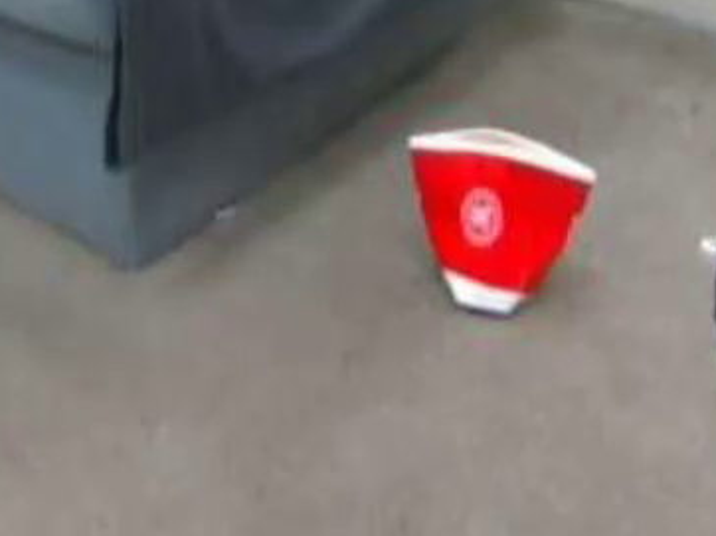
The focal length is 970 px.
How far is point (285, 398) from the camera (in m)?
0.77
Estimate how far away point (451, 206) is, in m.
0.82
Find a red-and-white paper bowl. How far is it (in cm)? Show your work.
Position in the image: (503, 196)
Opposite edges: (416, 185), (562, 251)
Size in the image = √((562 - 416)² + (251 - 185)²) = 160 px
Actual size ≈ 12.8 cm
Depth = focal length × actual size / size in the image = 970 × 12.8 / 160 = 77.6 cm
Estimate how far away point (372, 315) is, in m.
0.84
